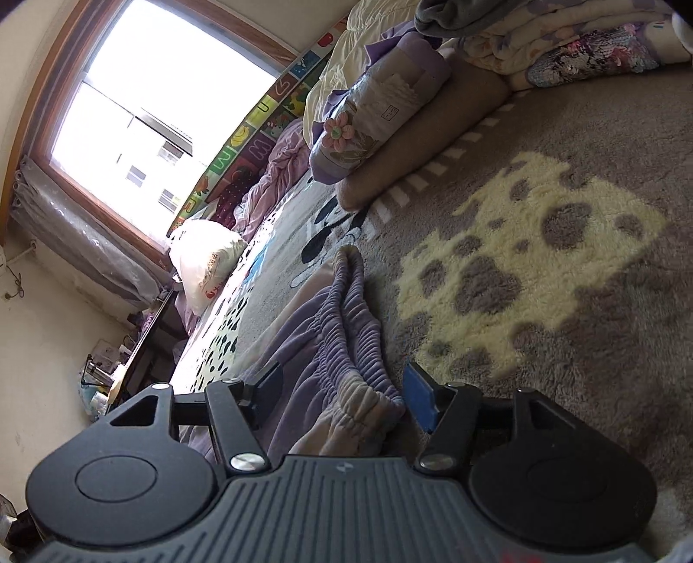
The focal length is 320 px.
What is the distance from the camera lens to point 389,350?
0.597 feet

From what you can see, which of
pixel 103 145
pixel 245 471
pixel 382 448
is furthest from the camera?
pixel 103 145

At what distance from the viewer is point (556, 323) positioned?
0.339 feet

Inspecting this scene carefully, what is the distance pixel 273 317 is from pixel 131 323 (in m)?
2.229

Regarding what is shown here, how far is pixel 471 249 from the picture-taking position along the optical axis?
172 mm

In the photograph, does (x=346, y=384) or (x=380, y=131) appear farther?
(x=380, y=131)

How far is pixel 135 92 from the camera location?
4.475ft

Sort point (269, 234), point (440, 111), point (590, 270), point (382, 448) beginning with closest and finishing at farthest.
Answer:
point (590, 270) < point (382, 448) < point (440, 111) < point (269, 234)

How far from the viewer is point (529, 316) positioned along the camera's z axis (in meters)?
0.116

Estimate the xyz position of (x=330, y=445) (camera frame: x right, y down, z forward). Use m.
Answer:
(-0.006, 0.069, 0.134)

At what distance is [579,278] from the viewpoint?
0.103 metres

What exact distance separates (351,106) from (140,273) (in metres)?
1.984

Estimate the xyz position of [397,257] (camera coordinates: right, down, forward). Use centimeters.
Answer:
(4.2, -2.6, 24.1)

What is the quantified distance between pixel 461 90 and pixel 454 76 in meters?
0.016

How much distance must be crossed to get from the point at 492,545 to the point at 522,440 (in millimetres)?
29

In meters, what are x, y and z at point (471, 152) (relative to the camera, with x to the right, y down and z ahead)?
(0.110, -0.120, 0.242)

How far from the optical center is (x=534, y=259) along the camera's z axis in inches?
5.07

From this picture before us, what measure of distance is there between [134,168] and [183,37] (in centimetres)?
87.1

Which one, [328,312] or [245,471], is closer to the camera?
[245,471]

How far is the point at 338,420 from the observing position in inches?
5.40

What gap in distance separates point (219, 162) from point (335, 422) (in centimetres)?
173.4

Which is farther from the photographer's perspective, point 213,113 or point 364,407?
point 213,113

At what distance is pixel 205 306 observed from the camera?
1.216m
